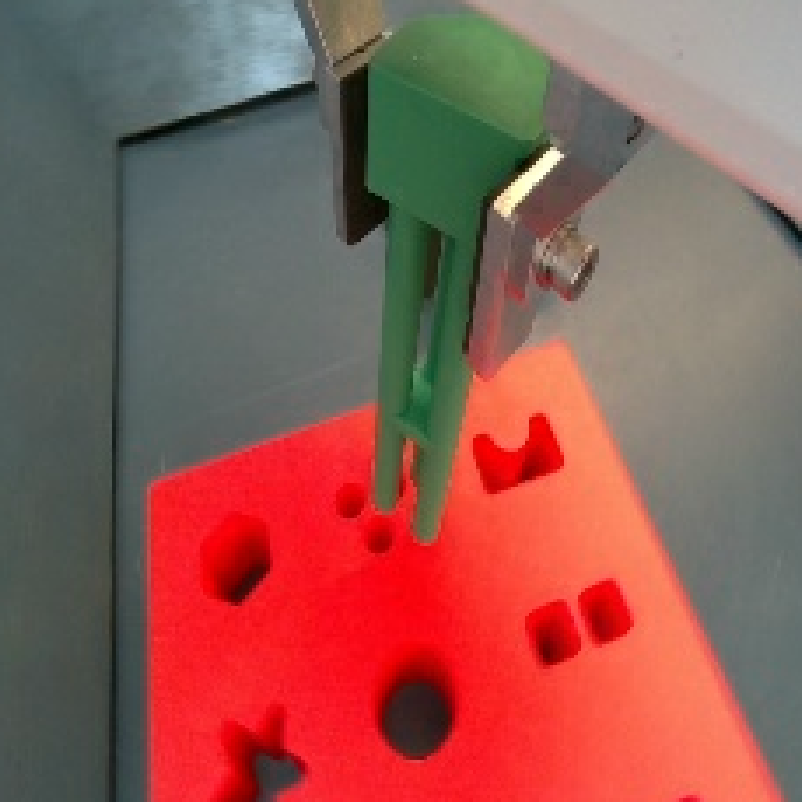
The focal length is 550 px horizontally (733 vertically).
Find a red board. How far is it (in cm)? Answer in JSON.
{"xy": [583, 684], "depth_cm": 22.4}
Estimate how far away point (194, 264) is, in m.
0.421
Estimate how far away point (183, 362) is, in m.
0.377
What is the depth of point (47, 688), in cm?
25.3
